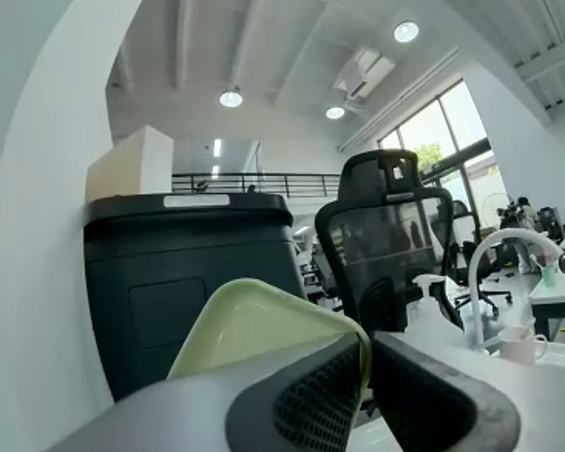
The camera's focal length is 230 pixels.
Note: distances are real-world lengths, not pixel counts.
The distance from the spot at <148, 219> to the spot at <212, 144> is 6.13 metres.
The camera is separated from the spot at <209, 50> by 4.72 metres.
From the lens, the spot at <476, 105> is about 3.49 metres away.
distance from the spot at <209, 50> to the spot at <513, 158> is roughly 6.92 metres
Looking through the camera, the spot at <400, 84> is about 4.82 metres away.
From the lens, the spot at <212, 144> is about 6.03 metres away.
